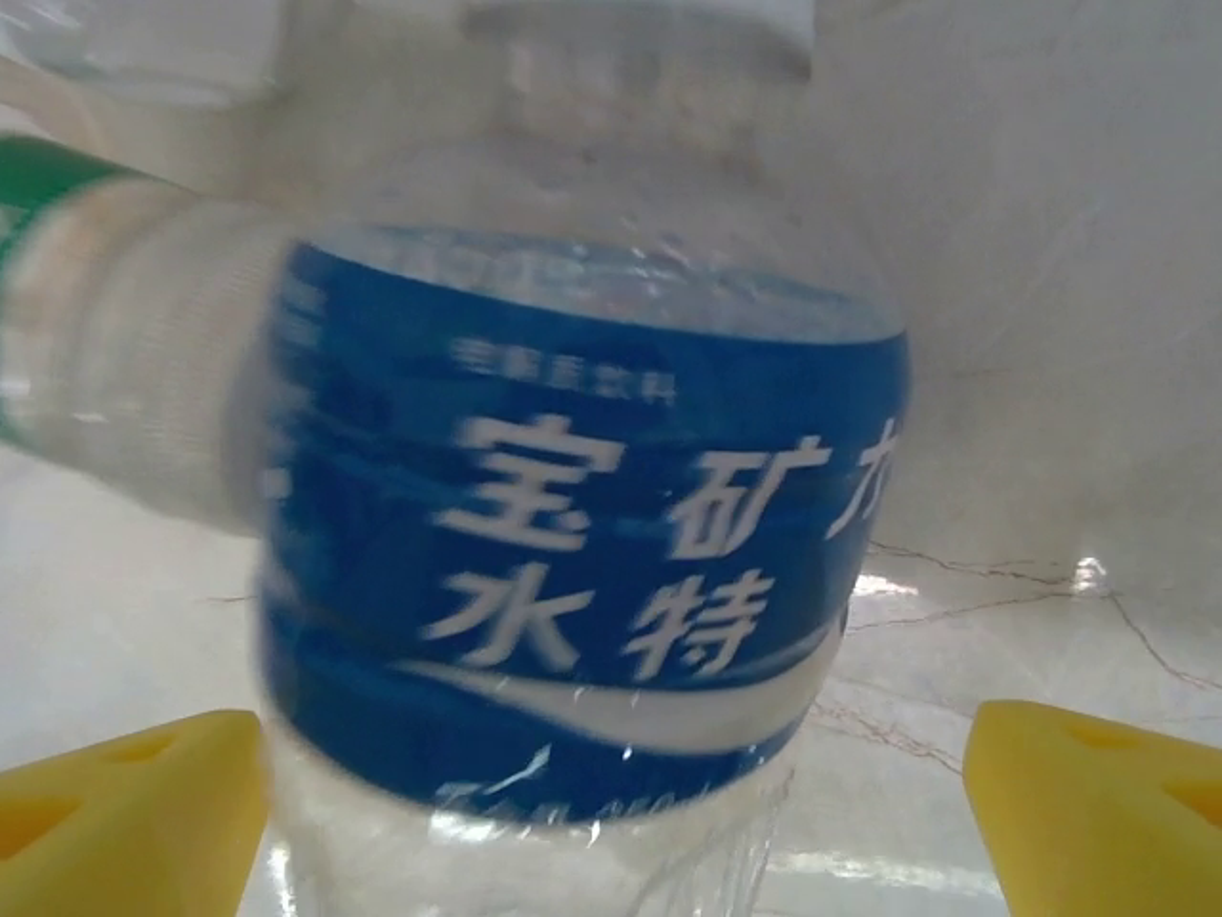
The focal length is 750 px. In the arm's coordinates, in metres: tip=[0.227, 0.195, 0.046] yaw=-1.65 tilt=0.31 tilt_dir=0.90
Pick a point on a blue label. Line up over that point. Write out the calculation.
Blue label: pixel (583, 554)
Where the gripper would land: (665, 618)
Error right in the image ≈ 0.004 m
Error up in the image ≈ 0.036 m
Image right, in the arm's axes = (cos(yaw), sin(yaw)) = (cos(-1.65), sin(-1.65)) = (-0.079, -0.997)
Image up, in the arm's axes = (-sin(yaw), cos(yaw)) = (0.997, -0.079)
Move = error right · image right + error up · image up = 0.004 · (-0.079, -0.997) + 0.036 · (0.997, -0.079) = (0.036, -0.007) m
Target = tip + move = (0.227, 0.195) + (0.036, -0.007) = (0.263, 0.188) m
Length of the move = √(0.036² + (-0.007)²) = 0.037 m
Lined up to begin with (within 0.02 m)? 0.037 ≥ 0.02, so no
